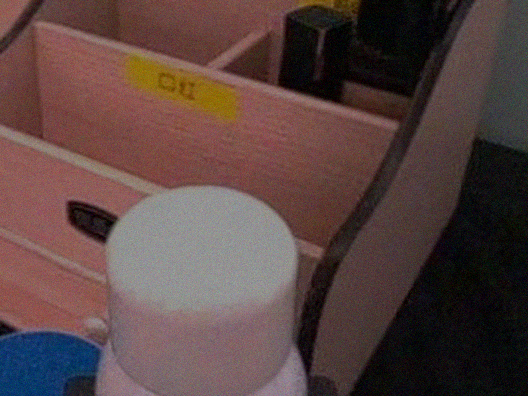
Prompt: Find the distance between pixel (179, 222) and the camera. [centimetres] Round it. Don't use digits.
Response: thirteen centimetres

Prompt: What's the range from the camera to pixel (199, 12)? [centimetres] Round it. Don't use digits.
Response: thirty-four centimetres

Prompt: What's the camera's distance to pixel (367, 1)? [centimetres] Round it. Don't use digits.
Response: twenty-six centimetres

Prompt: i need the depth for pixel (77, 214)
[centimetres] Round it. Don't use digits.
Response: twenty-seven centimetres

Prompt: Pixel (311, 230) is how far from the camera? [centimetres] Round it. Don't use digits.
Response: thirty centimetres

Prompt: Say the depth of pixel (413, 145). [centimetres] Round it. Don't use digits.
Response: twenty-five centimetres

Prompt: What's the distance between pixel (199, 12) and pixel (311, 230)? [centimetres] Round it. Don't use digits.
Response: twelve centimetres

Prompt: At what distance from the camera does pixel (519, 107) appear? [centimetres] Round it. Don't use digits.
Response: forty-six centimetres

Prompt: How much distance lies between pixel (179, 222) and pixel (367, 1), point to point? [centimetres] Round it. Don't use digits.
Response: sixteen centimetres

